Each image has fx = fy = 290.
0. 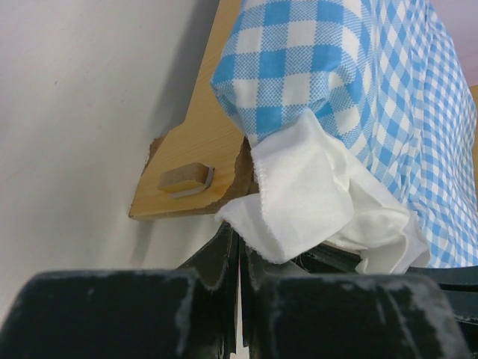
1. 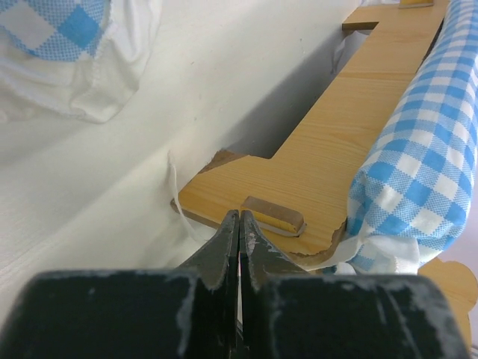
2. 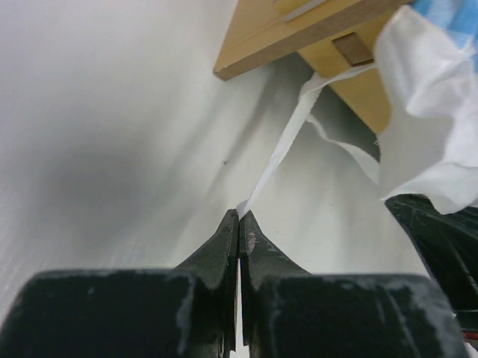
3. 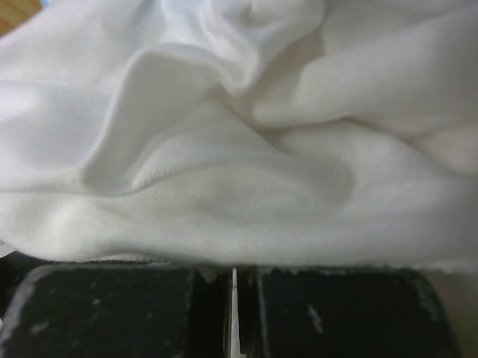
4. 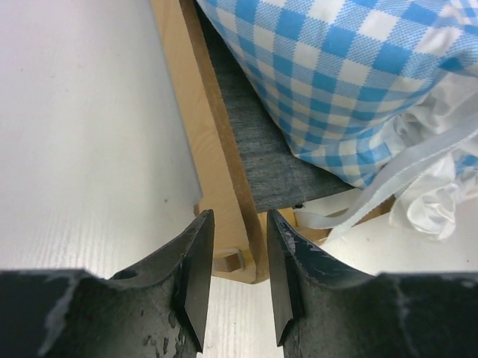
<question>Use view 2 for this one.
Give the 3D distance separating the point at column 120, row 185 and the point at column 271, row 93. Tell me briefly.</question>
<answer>12.1 centimeters</answer>
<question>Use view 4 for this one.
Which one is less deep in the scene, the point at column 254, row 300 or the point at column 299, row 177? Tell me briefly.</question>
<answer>Pretty sure it's the point at column 299, row 177.</answer>
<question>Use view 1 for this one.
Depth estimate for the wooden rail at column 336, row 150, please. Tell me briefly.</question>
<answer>About 20.9 centimeters.</answer>
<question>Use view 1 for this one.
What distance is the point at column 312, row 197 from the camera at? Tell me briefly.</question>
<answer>Somewhere near 18.1 centimeters.</answer>
